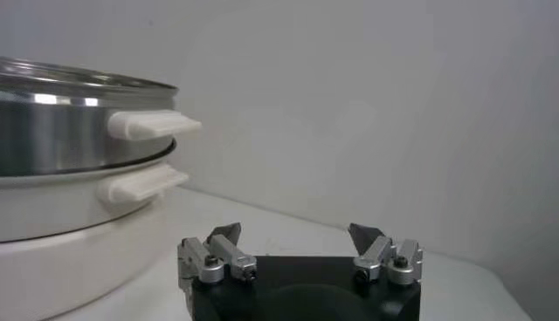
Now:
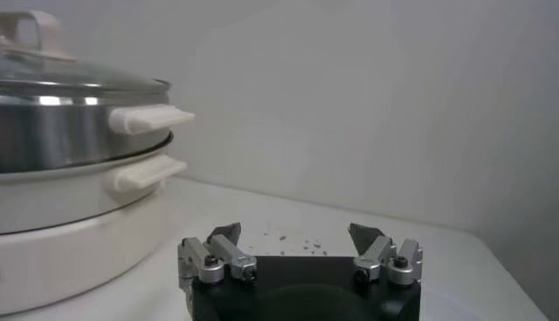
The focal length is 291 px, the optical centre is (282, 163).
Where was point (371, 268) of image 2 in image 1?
on the gripper
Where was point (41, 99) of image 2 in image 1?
[36, 96]
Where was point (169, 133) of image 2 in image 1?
[173, 141]
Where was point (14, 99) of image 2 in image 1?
[7, 95]
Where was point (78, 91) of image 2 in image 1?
[77, 90]
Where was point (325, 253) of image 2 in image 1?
hidden
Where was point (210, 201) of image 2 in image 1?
[210, 215]
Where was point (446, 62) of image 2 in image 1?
[465, 85]
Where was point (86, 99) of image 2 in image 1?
[86, 100]
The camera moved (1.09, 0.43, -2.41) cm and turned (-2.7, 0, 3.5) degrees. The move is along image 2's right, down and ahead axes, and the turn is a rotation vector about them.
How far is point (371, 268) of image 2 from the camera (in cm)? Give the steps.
In image 1: it moves with the camera, so can't triangulate
Estimated depth ≈ 14.8 cm
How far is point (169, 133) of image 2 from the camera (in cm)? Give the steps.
In image 1: (173, 141)
Lens distortion: small
Without the rotation = (173, 141) rotated by (2.7, 0, -3.5) degrees = (171, 134)
Shift in x = 171 − 169 = 2 px, too small to triangulate
Estimated depth ≈ 39.8 cm
